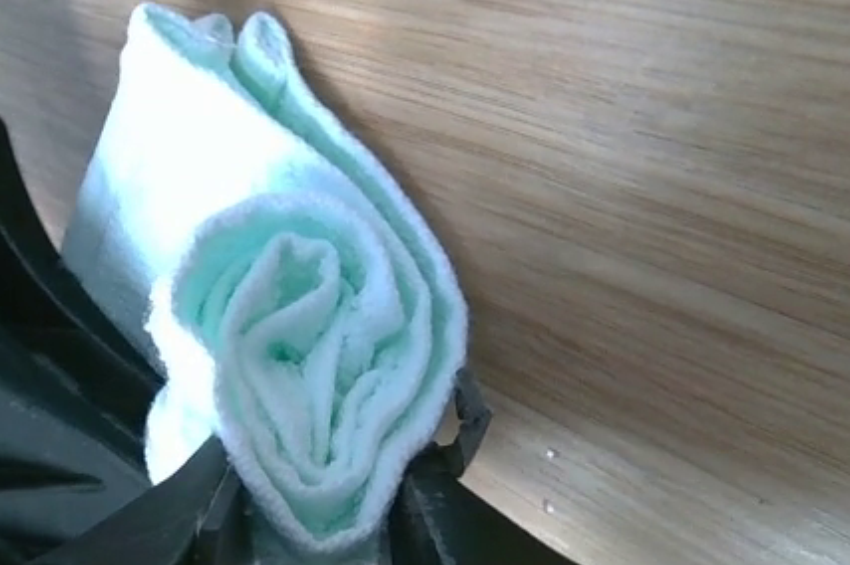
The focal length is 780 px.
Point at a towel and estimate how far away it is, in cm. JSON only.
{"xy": [243, 237], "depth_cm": 12.6}
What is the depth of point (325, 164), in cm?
12.9
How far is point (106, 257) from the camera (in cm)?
17.4
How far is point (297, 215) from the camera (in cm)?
12.6
